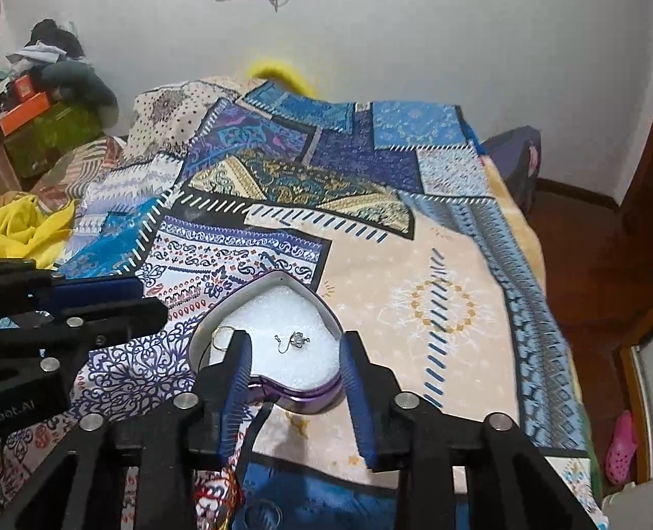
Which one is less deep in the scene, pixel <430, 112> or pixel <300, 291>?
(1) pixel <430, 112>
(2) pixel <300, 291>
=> 2
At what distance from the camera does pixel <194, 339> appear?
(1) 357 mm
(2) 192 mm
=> 2
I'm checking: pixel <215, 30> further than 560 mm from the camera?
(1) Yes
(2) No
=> 1
